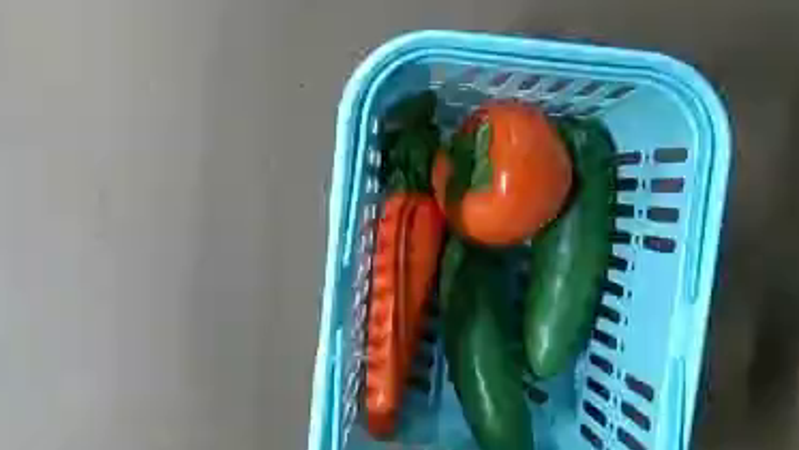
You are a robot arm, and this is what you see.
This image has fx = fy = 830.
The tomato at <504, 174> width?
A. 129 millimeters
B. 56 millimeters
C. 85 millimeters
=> C
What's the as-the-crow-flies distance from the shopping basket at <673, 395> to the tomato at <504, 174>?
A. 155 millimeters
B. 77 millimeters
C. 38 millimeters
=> A
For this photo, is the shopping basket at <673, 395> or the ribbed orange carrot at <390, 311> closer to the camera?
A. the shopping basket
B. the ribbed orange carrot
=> A
